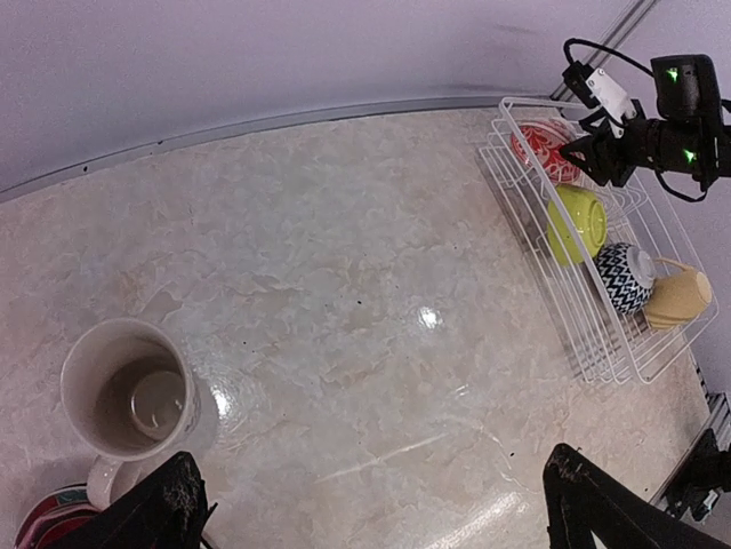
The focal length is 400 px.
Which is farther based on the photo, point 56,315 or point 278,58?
point 278,58

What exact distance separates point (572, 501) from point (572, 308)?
50.9 cm

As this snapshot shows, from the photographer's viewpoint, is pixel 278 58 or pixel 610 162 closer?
pixel 610 162

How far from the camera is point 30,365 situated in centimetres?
30.1

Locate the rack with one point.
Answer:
[594,343]

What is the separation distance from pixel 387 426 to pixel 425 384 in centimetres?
6.2

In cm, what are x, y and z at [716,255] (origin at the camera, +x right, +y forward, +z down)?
(65.3, 55.4, -3.6)

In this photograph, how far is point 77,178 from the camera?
0.388m

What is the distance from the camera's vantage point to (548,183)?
17.51 inches

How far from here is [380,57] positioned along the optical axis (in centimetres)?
50.1

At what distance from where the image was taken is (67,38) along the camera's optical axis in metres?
0.265

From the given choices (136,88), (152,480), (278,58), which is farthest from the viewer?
(278,58)

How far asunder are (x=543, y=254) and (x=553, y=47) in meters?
0.398

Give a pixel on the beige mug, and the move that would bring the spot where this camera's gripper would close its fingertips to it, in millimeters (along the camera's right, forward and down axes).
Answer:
(131, 395), offset (-220, 226, 61)

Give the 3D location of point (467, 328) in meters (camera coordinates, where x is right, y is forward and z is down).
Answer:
(0.118, 0.460, 0.063)

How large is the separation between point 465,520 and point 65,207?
567mm

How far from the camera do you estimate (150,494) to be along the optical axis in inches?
2.77

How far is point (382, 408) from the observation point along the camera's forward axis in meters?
0.396

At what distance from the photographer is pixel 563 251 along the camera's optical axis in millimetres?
463
